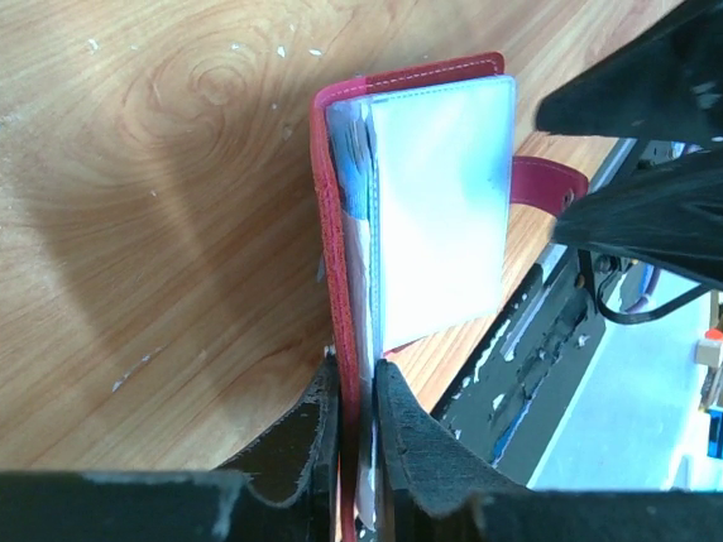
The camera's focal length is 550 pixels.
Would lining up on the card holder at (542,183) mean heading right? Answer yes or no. yes
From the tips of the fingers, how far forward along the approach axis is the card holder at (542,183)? 0.083 metres
